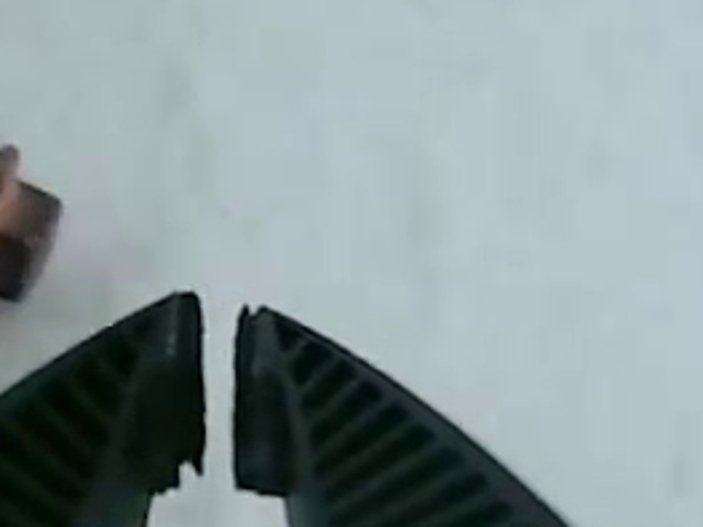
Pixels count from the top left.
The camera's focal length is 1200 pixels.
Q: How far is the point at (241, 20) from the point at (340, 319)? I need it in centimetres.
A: 4.4 cm or so.
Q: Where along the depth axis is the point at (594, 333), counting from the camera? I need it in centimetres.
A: It's about 17.6 cm away.
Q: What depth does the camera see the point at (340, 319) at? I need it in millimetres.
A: Roughly 165 mm.
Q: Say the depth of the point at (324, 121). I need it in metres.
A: Somewhere near 0.169 m.
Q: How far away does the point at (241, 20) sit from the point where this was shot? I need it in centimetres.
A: Looks like 16.8 cm.
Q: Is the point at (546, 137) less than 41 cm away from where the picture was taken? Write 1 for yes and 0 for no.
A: 1
